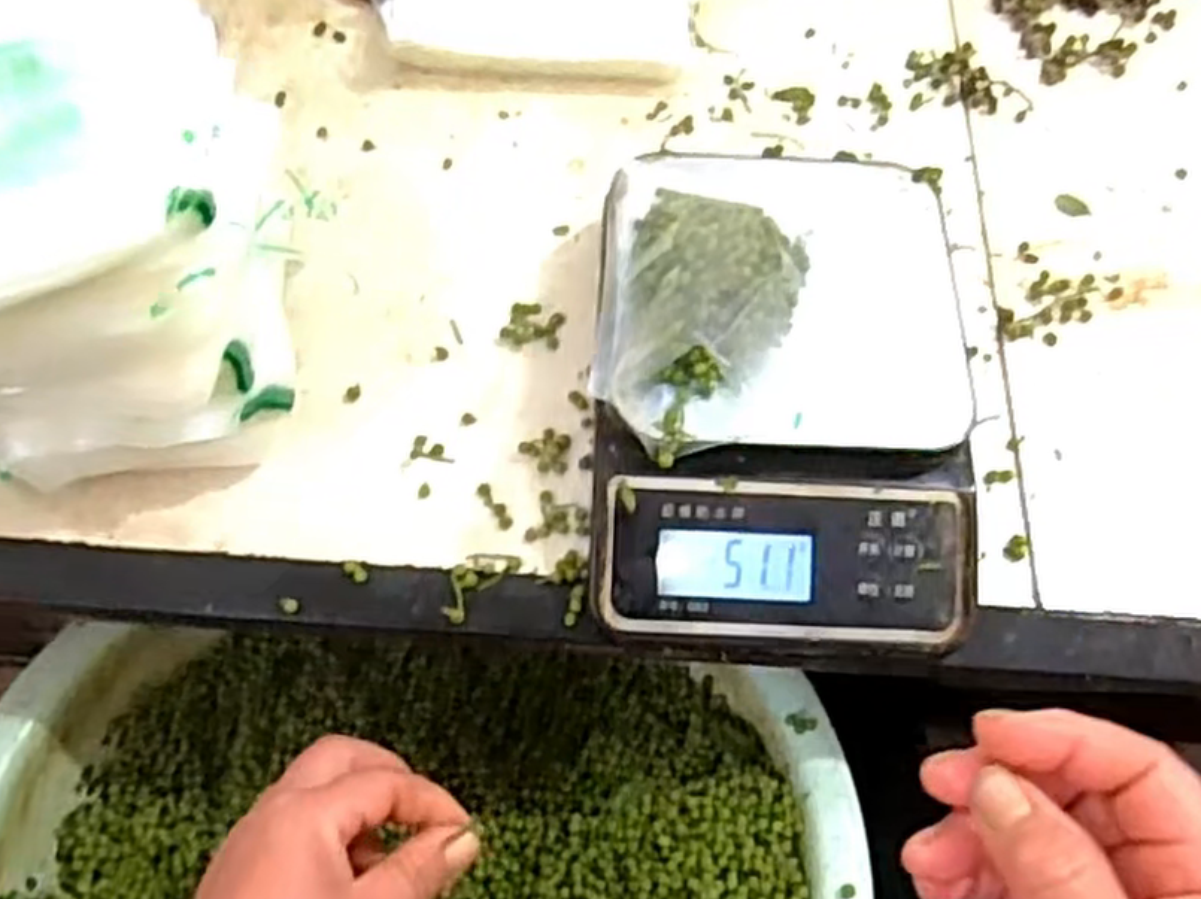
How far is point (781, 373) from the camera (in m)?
0.42
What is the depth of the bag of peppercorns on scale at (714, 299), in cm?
42.0
